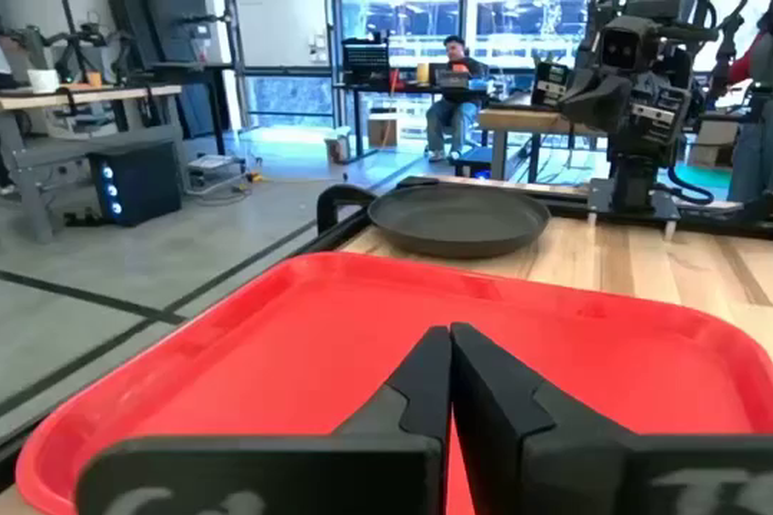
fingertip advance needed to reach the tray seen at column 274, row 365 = 23.1 centimeters
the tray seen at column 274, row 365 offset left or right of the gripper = 11.7 centimeters to the left
